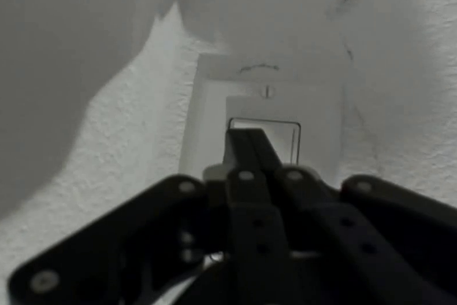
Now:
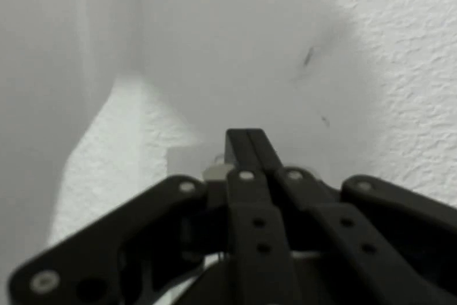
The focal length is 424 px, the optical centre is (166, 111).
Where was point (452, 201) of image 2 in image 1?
[446, 141]
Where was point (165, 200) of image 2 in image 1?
on the gripper
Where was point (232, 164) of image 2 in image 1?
on the gripper
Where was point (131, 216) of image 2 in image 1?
on the gripper
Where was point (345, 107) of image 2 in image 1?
[372, 45]
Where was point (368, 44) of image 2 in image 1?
out of view
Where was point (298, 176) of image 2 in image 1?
on the gripper
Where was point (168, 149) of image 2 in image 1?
[200, 56]
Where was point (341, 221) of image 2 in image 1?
on the gripper
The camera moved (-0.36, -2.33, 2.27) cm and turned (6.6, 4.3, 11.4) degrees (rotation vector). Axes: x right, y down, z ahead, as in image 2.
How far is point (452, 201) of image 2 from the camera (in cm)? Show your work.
Same point in image 1: (446, 141)
Lens distortion: small
Corrected for the turn = (446, 141) rotated by (-6.6, -4.3, -11.4) degrees = (409, 137)
Shift in y = 137 - 201 = -64 px
Pixels from centre = 137 - 111 = 26 px
Depth = (focal length × move down - pixels from centre × move ahead) / shift = (424 × (-2.33) - 26 × 2.27) / (-64) = (-987.92 - 59.02) / (-64) = -1046.94 / (-64) = 16.4 cm
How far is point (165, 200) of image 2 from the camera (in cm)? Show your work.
Same point in image 1: it moves with the camera, so can't triangulate
Estimated depth ≈ 11.3 cm
